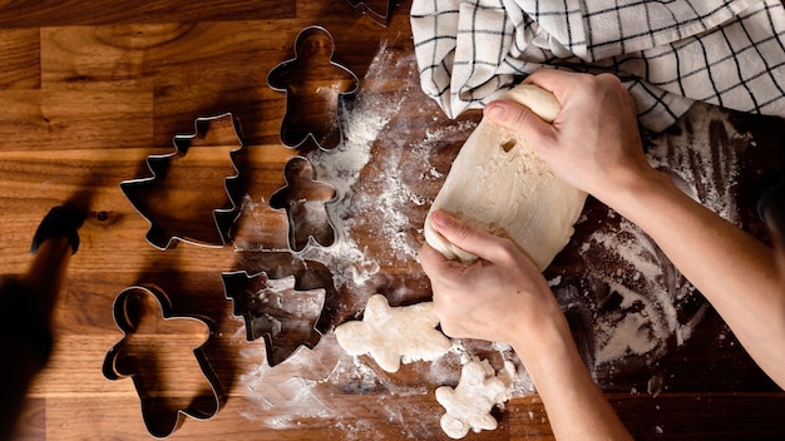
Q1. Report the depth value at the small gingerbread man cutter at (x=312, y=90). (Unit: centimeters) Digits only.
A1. 97.0

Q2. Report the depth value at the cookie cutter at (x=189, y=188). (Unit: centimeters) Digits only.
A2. 96.9

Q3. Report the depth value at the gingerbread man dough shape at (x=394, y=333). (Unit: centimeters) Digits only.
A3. 94.2

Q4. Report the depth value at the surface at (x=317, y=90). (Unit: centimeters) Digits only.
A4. 97.0

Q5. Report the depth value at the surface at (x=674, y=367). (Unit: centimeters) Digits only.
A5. 95.0

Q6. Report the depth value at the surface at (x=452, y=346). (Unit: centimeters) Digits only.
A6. 94.9

